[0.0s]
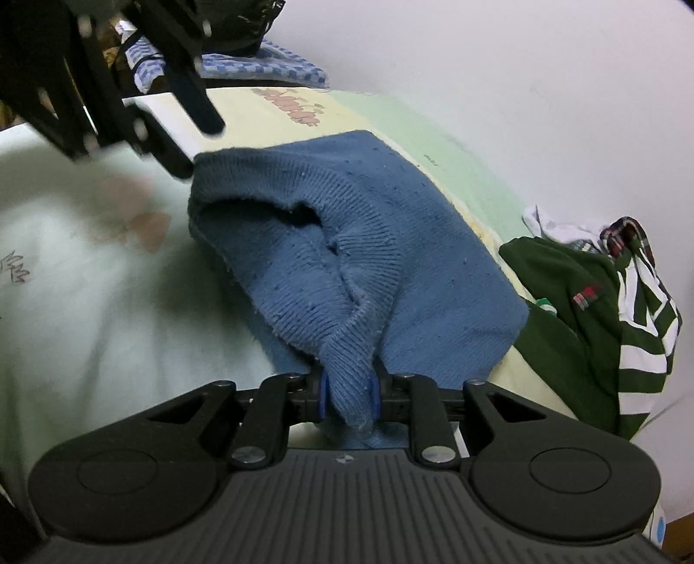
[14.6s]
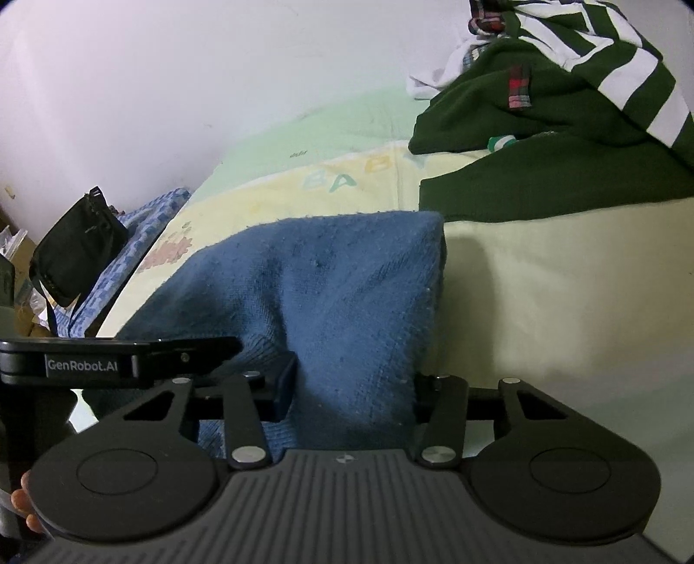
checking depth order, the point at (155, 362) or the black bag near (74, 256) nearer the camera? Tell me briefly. I'd say the point at (155, 362).
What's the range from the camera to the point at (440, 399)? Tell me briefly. Close to 7.7 centimeters.
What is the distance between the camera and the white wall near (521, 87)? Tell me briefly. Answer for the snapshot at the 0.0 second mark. 48.2 centimeters.
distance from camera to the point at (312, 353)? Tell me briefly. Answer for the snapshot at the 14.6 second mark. I'd say 12.0 centimeters.
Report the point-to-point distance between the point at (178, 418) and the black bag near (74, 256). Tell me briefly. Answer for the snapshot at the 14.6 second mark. ~69.0 centimeters
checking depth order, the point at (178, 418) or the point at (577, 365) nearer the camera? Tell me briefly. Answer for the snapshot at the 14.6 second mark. The point at (178, 418), it seems.
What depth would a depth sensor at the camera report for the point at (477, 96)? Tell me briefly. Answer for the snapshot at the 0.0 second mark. The depth is 54.5 centimeters.
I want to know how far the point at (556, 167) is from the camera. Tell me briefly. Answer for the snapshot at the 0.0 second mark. I'd say 51.0 centimeters.
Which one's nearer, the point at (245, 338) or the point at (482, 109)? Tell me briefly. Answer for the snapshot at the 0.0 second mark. The point at (245, 338) is in front.
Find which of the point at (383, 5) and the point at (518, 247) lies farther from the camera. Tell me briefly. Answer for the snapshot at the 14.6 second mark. The point at (383, 5), I'd say.
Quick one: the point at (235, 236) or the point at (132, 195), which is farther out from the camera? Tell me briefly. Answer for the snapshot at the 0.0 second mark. The point at (132, 195), by depth.
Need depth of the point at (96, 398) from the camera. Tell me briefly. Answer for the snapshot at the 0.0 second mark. 12.5 centimeters from the camera.
